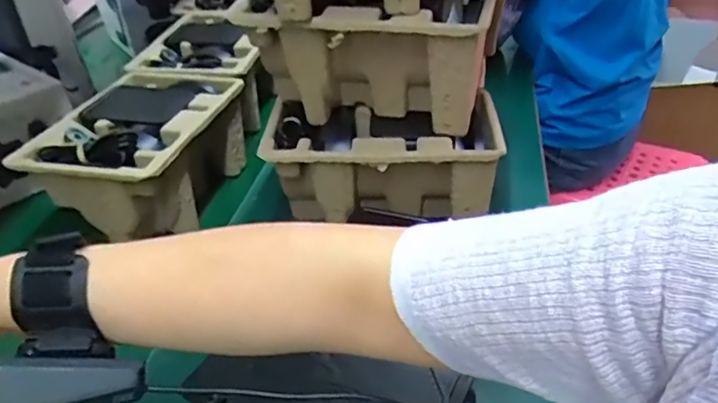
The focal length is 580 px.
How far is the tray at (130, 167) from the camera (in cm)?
63.1
